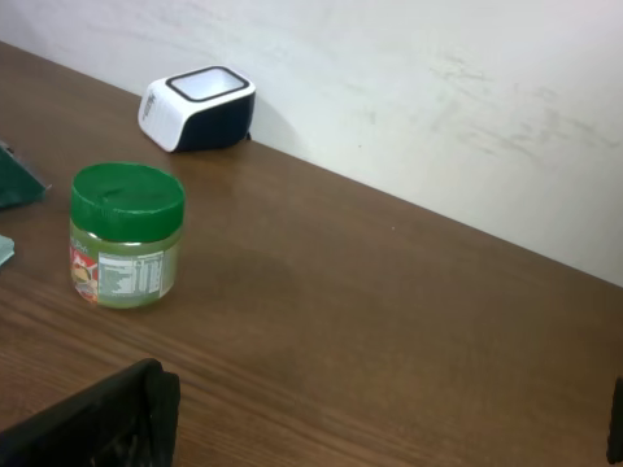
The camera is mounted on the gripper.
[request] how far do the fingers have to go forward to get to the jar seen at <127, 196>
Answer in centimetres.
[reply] ~17.9 centimetres
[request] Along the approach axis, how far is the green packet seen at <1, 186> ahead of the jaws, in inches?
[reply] ~10.1 inches
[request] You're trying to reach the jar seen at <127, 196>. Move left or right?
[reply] left
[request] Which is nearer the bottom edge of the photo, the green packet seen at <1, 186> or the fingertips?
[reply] the fingertips
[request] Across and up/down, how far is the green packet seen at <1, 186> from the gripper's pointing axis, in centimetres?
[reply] left: 31.1 centimetres and down: 3.8 centimetres
